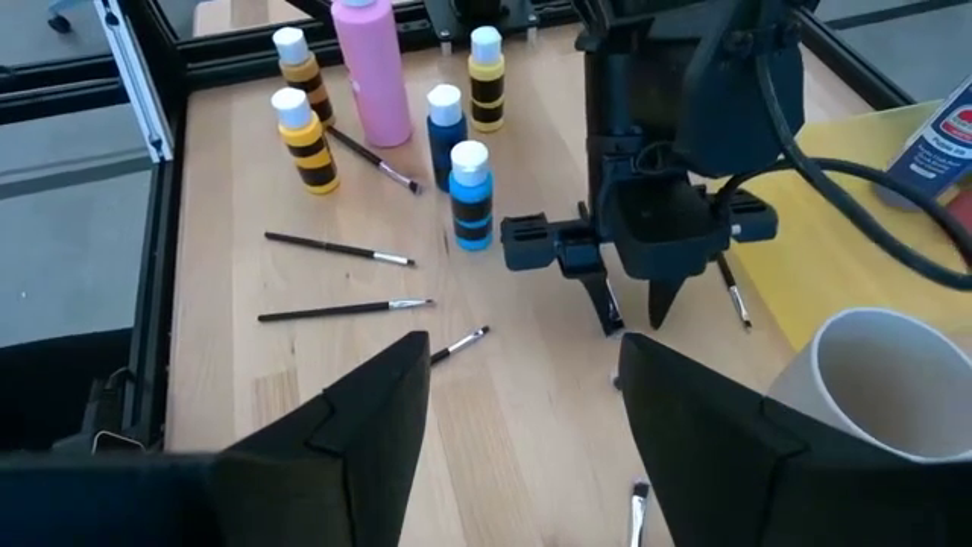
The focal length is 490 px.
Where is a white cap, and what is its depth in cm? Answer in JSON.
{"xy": [444, 98], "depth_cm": 39.2}
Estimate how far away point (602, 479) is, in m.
0.329
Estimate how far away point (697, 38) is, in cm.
21.6
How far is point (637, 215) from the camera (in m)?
0.288
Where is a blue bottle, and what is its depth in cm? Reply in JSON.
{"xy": [471, 177], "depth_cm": 36.1}
